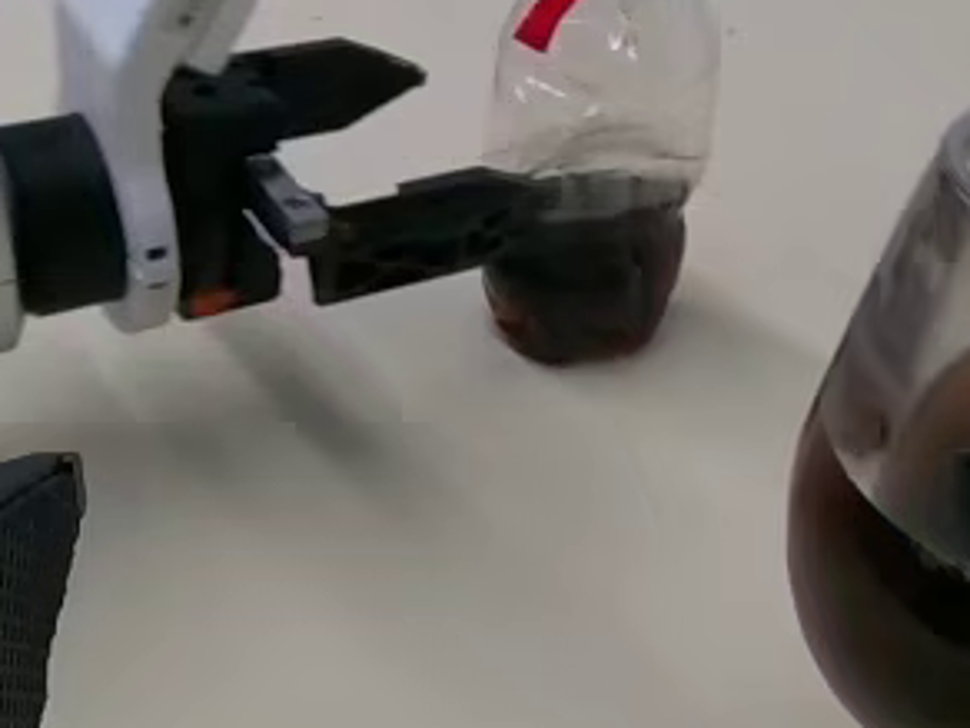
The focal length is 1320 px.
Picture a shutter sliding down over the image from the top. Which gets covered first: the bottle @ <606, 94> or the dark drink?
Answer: the bottle
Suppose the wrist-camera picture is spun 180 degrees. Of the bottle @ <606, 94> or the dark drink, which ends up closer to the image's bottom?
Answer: the bottle
